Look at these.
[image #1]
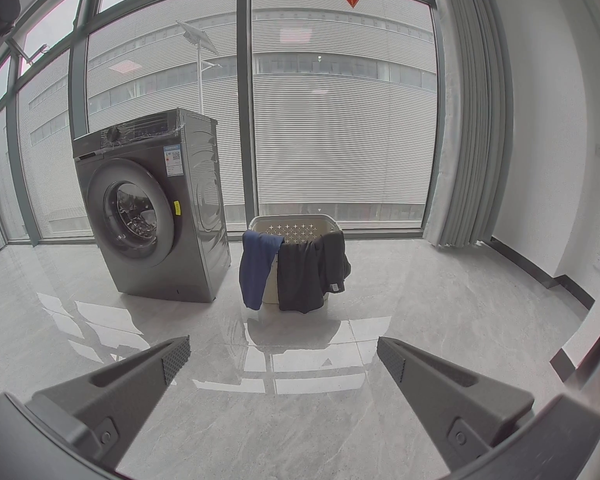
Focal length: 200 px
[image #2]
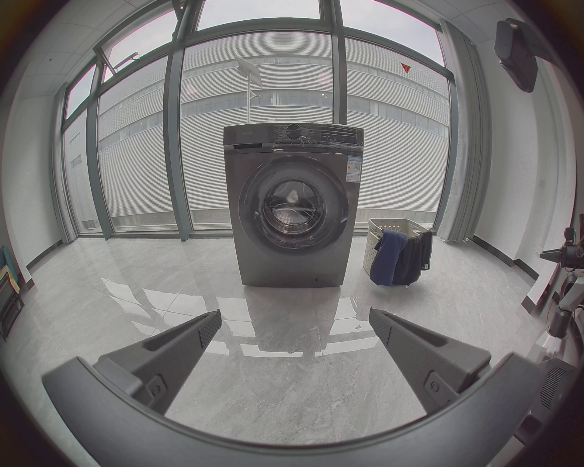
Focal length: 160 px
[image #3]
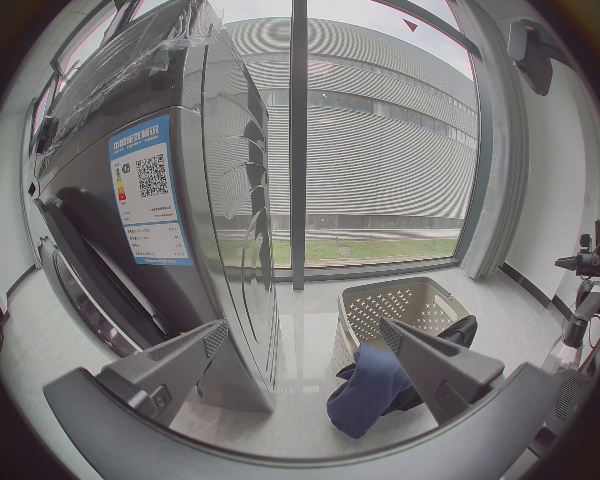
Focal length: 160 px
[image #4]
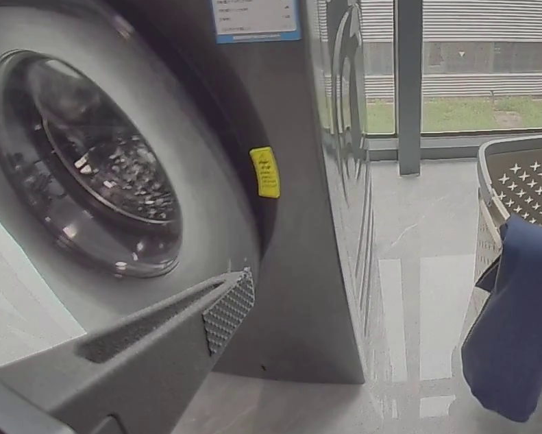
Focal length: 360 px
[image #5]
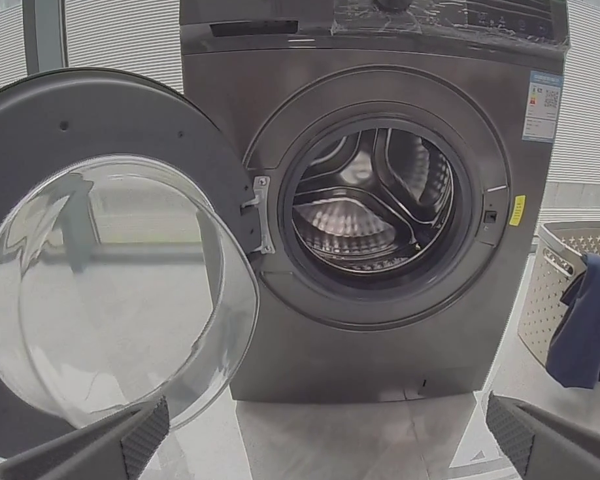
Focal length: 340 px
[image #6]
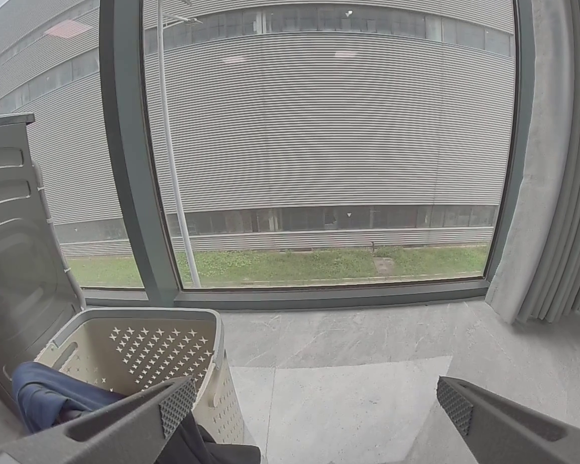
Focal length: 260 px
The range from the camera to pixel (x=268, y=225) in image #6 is 101 cm.
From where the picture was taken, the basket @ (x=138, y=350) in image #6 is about 54 cm away.
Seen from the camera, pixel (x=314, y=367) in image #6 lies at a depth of 75 cm.
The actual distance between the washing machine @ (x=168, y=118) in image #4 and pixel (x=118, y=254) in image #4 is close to 32 cm.
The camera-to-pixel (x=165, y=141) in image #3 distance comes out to 8 cm.
